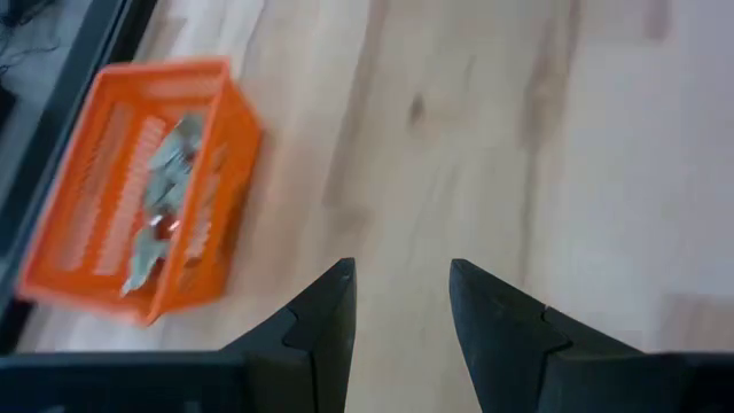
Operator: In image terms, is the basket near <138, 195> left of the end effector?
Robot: Yes.
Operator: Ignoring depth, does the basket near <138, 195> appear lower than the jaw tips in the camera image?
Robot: No.
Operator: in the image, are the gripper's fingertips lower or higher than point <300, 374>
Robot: Higher.
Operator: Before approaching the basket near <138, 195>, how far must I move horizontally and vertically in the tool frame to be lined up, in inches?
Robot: 7.1 inches left and 1.1 inches down.
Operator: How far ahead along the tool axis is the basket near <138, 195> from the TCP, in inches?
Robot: 6.3 inches.
